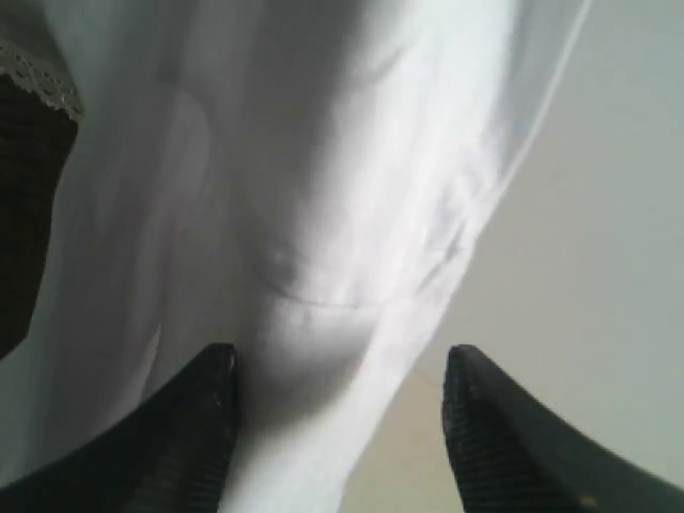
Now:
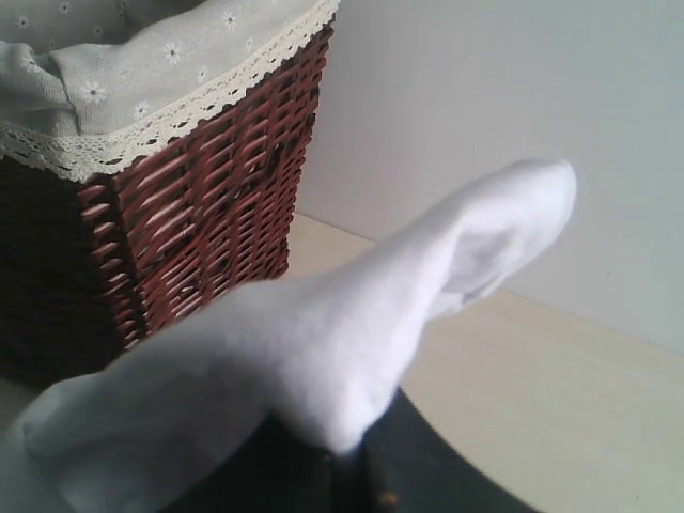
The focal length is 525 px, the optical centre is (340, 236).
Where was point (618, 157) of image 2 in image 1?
[609, 301]
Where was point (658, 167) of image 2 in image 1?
[644, 318]
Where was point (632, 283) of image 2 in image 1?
[605, 428]
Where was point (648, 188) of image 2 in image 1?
[632, 336]
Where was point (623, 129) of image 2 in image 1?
[617, 277]
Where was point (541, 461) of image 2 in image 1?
out of view
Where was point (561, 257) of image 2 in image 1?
[543, 387]
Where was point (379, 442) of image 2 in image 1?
on the gripper
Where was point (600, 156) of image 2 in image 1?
[593, 297]
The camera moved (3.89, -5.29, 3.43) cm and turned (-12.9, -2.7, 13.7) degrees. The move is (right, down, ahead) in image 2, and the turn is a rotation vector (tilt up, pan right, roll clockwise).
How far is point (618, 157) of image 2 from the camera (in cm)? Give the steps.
In image 1: (609, 301)
Lens distortion: small
With the camera's turn undone = (609, 301) rotated by (12.9, 2.7, -13.7) degrees = (638, 112)
Disparity in y = 112 - 157 = -45 px
Pixels from centre = 112 - 236 = -124 px
Depth = (focal length · move down - pixels from centre · move ahead) / disparity = (525 · (-5.29) - (-124) · 3.43) / (-45) = (-2777.25 - (-425.32)) / (-45) = -2351.93 / (-45) = 52.3 cm
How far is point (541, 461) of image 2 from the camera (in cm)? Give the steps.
In image 1: out of view, so can't triangulate
Depth by eye ≈ 51.9 cm
